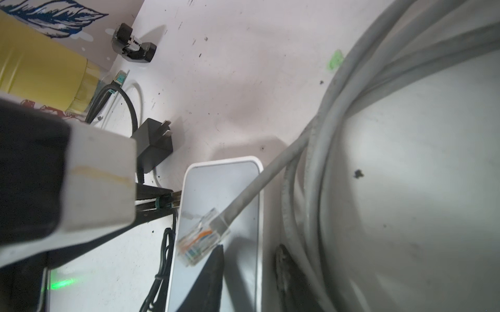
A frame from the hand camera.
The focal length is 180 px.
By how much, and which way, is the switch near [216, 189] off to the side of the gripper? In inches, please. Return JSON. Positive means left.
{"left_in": 0.8}
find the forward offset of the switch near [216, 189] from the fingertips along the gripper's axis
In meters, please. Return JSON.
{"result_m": 0.029}
